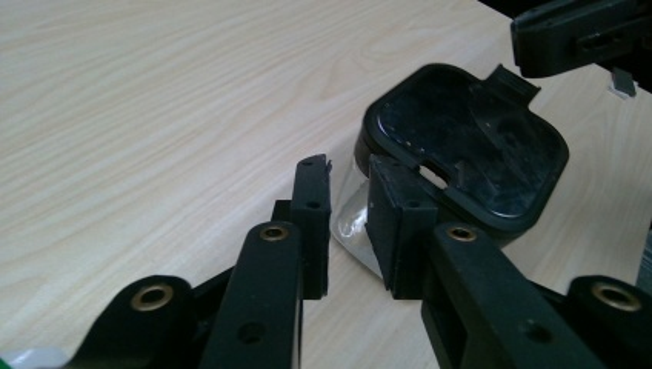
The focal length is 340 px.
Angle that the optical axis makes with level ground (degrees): 54°
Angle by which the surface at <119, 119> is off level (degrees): 0°
